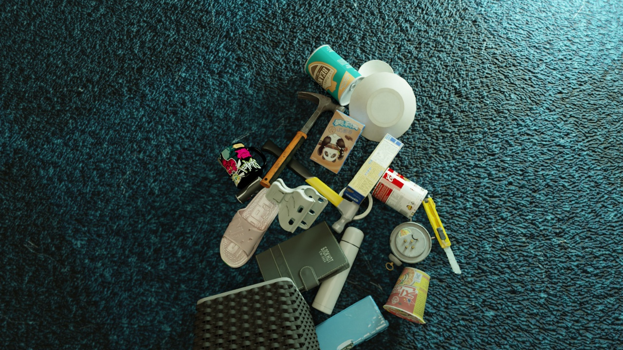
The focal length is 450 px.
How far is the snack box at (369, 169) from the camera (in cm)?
116.3
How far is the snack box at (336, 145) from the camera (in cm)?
120.2
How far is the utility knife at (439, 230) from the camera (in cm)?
116.0
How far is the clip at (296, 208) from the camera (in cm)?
113.2
